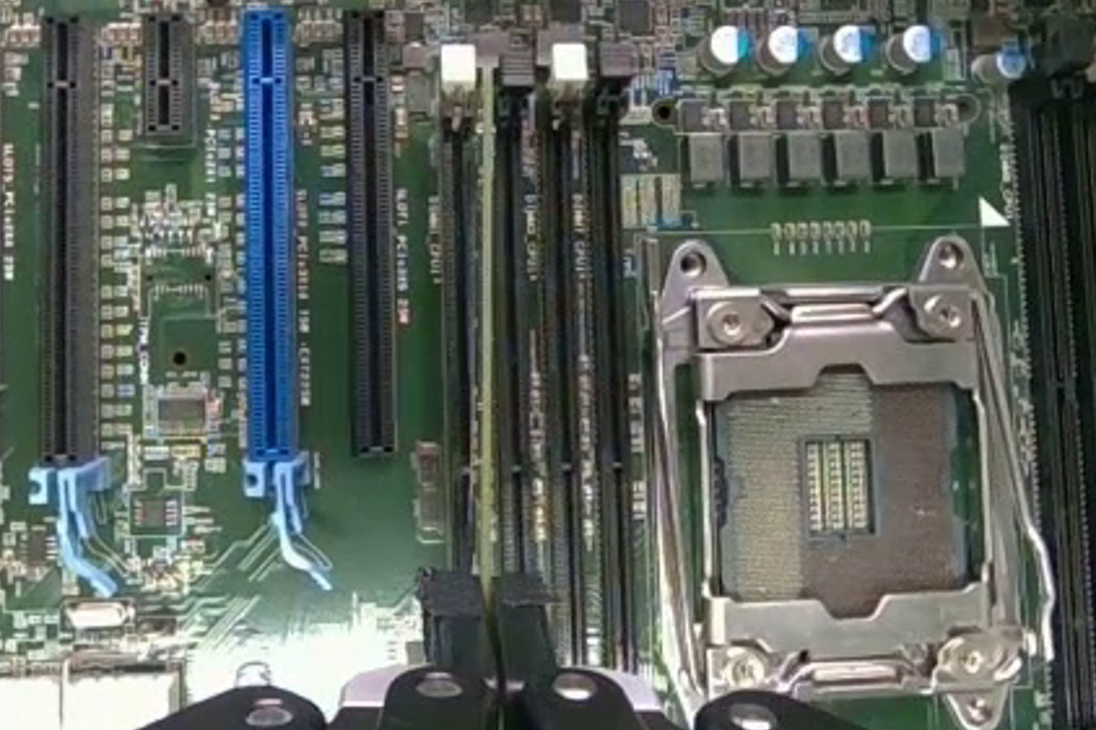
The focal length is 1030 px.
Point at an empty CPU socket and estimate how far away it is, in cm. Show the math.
Location: (840, 487)
Opposite edges: (847, 285), (852, 692)
Size in pixels = √((852 − 847)² + (692 − 285)²) = 407 px
Real size ≈ 8.3 cm
Distance = focal length × real size / size in pixels = 1030 × 8.3 / 407 = 21.0 cm
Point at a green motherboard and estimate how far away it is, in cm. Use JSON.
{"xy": [177, 240], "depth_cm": 21.2}
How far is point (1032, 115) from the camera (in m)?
0.22
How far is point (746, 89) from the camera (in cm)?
21.9
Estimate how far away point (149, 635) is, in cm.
20.5
